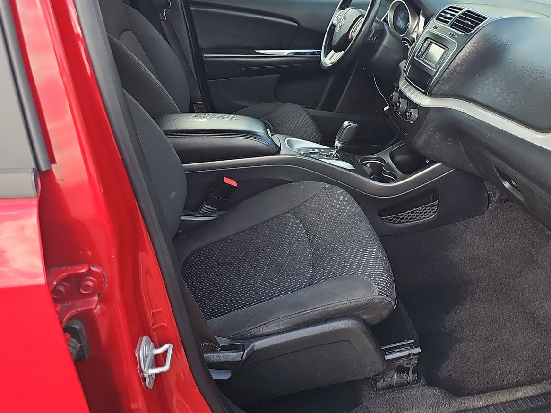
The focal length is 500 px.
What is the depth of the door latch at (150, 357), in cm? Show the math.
Endpoints: (147, 335), (147, 388)
Physical size ≈ 7.5 cm
Apparent size = 388 - 335 = 53 px
Distance from the camera = focal length × physical size / apparent size = 500 × 7.5 / 53 = 70.8 cm
